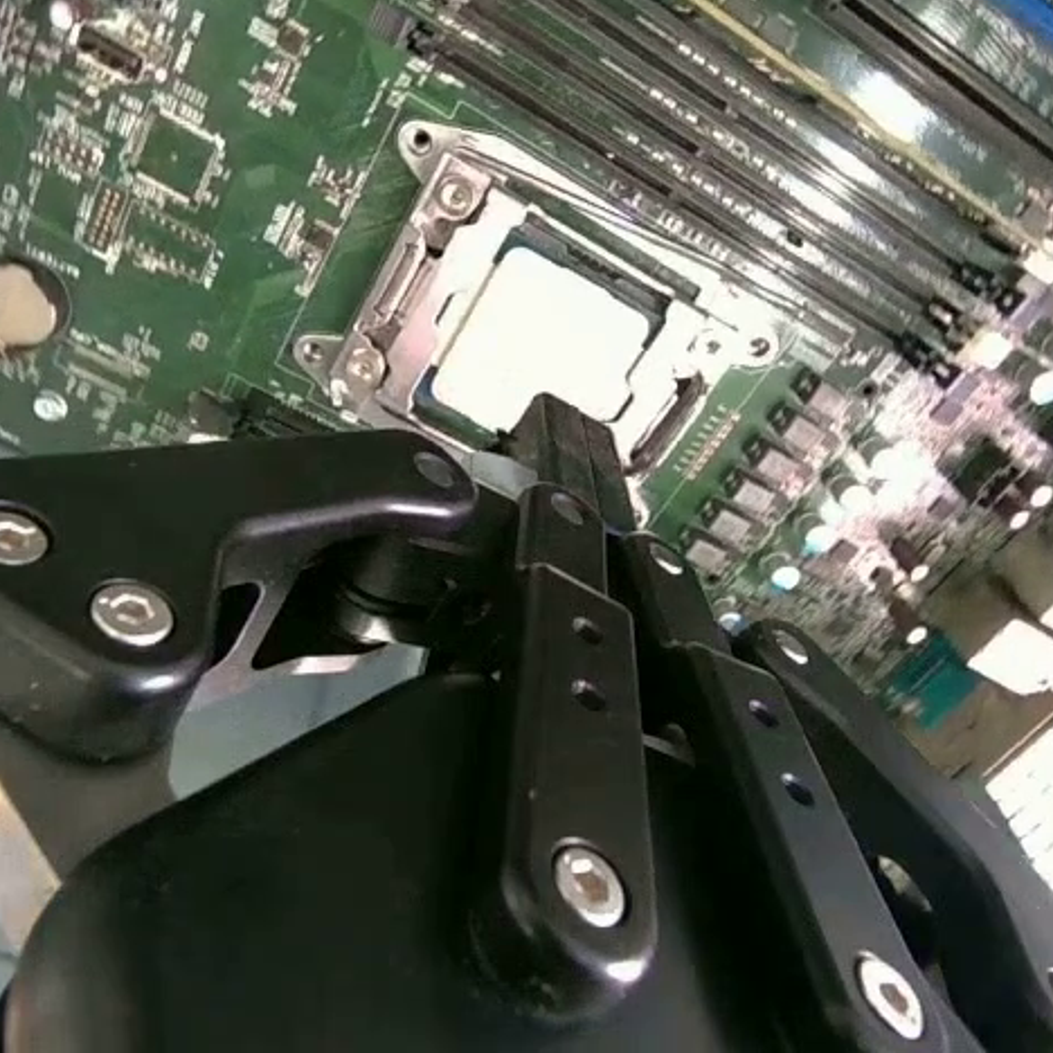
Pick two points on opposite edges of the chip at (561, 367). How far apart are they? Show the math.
Physical span: about 4.3 cm
Opposite edges: (468, 315), (624, 402)
Span in the image = sqrt((624 - 468)^2 + (402 - 315)^2) = 179 px
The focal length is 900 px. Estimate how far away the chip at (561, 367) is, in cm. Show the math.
Distance = focal length * physical span / span in the image = 900 * 4.3 / 179 = 21.6 cm
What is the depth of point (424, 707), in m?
0.082
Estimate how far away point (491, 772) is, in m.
0.073
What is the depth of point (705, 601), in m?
0.119
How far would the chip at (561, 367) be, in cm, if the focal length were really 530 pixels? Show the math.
Distance = focal length * physical span / span in the image = 530 * 4.3 / 179 = 12.7 cm
